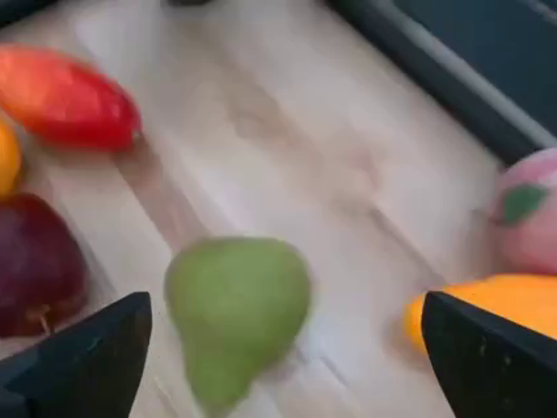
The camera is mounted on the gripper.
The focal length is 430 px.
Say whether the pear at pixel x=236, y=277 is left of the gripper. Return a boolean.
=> true
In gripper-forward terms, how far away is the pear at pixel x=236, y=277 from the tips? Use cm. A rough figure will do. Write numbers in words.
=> nine centimetres
